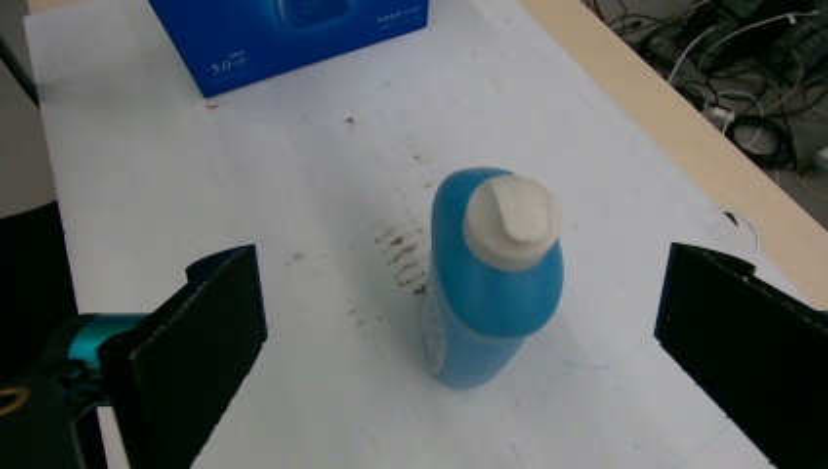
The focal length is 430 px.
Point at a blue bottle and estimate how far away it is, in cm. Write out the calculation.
Location: (495, 280)
Edge pixels: (431, 273), (561, 287)
Size in the image = √((561 − 431)² + (287 − 273)²) = 131 px
Real size ≈ 5.1 cm
Depth = focal length × real size / size in the image = 430 × 5.1 / 131 = 16.7 cm
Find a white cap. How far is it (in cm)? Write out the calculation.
Location: (512, 213)
Edge pixels: (466, 208), (555, 238)
Size in the image = √((555 − 466)² + (238 − 208)²) = 94 px
Real size ≈ 3.2 cm
Depth = focal length × real size / size in the image = 430 × 3.2 / 94 = 14.6 cm
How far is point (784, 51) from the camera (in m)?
1.182
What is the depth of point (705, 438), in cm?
28.3
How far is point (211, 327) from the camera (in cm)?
7.7
